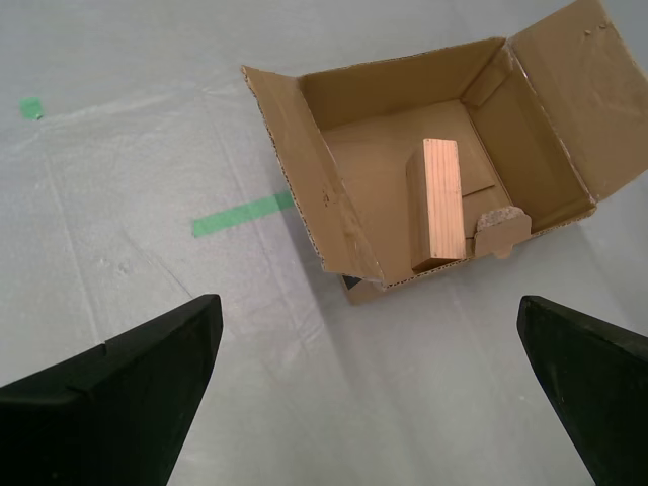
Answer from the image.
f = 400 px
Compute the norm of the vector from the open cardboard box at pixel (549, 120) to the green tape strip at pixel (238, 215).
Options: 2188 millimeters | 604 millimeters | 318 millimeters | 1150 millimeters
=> 318 millimeters
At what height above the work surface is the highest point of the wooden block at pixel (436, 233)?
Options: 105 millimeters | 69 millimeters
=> 69 millimeters
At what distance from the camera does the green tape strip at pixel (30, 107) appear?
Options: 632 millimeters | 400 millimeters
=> 400 millimeters
